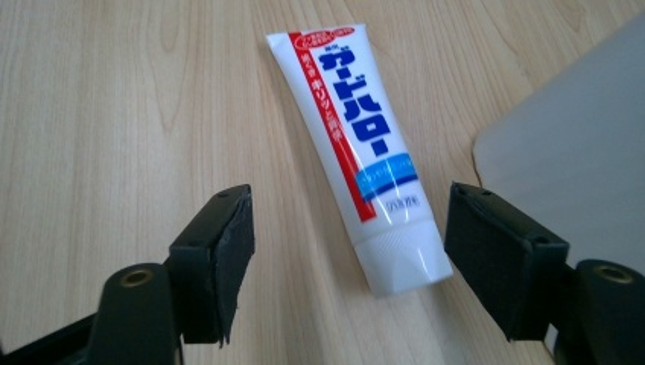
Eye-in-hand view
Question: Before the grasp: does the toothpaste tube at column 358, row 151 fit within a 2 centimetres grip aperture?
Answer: no

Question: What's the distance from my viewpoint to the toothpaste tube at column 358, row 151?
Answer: 0.154 metres

